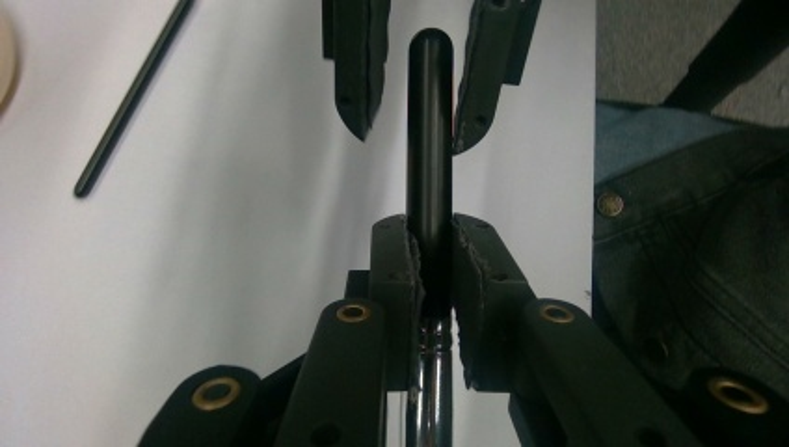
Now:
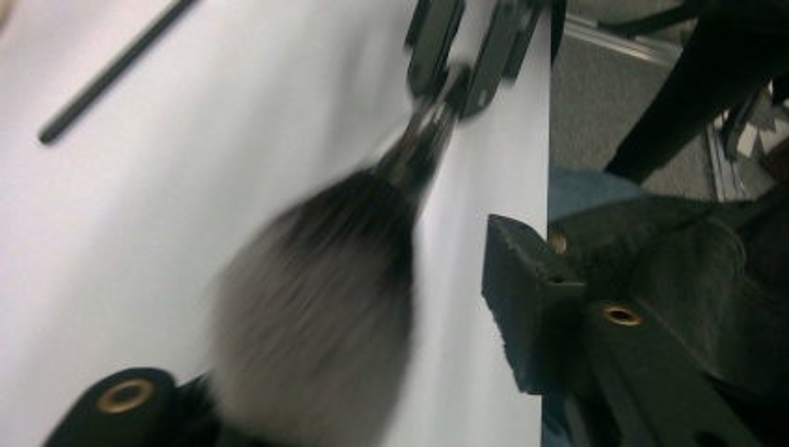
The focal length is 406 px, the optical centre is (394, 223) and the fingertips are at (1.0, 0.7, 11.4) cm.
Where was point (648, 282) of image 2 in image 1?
[720, 247]
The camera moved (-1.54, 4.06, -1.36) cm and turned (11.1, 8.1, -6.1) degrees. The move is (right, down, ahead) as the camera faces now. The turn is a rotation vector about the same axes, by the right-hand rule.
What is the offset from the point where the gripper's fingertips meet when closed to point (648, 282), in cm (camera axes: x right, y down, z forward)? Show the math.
Same point in image 1: (720, 247)
Lens distortion: small
With the camera's turn undone = (720, 247) rotated by (-11.1, -8.1, 6.1) degrees = (636, 352)
Disparity in y = 352 − 282 = 70 px
Pixels from centre = 352 − 223 = 129 px
Depth = (focal length × move down − pixels from centre × move ahead) ÷ disparity = (406 × 4.06 − 129 × (-1.36)) ÷ 70 = (1648.36 − (-175.44)) ÷ 70 = 1823.8 ÷ 70 = 26.1 cm
Right of the camera = (x − centre x) × depth ÷ focal length = (648 − 394) × 26.1 ÷ 406 = 16.3 cm
Down from the camera = (y − centre y) × depth ÷ focal length = (282 − 223) × 26.1 ÷ 406 = 3.8 cm
From the fingertips = (right, down, depth) − fingertips = (16.3, 3.8, 26.1) − (1.0, 0.7, 11.4) = (15.3, 3.1, 14.7) cm
Would closing now pinch that exact spot? no
